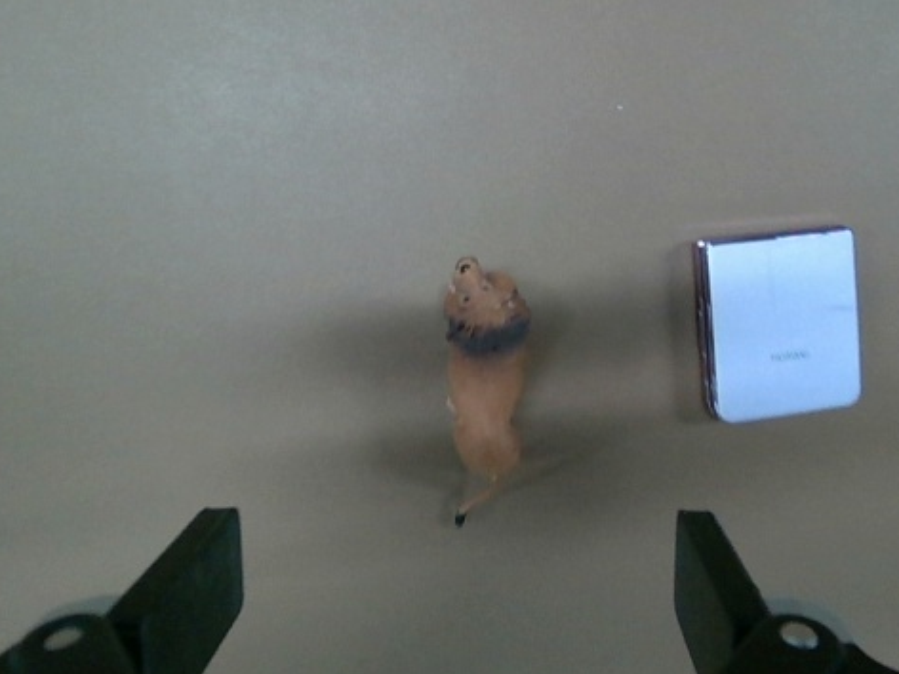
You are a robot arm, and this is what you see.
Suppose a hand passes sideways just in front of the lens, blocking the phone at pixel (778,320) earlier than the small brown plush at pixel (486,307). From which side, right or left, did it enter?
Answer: right
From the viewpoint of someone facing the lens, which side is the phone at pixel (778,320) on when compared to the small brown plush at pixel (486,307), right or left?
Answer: left
